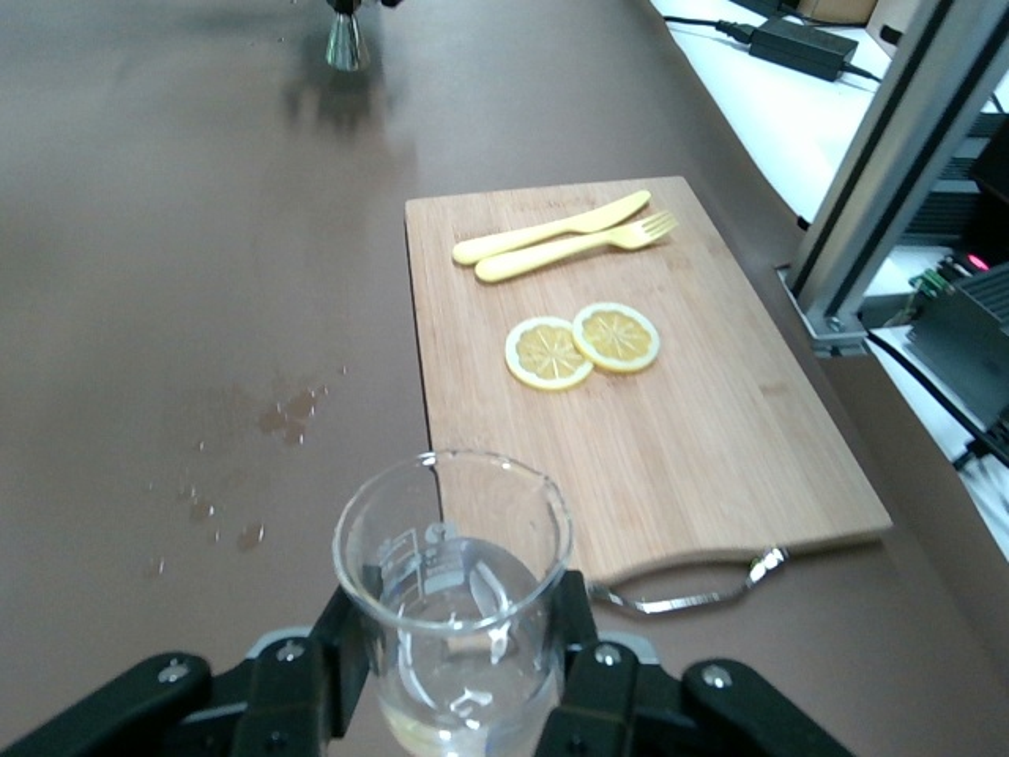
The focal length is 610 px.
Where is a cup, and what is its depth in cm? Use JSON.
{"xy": [453, 543], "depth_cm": 17.0}
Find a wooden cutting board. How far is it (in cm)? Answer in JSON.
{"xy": [713, 456], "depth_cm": 34.6}
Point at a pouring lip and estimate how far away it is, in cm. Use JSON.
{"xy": [363, 598], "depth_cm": 12.6}
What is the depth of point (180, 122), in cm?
59.3
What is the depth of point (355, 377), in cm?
39.9
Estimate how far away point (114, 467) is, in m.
0.356
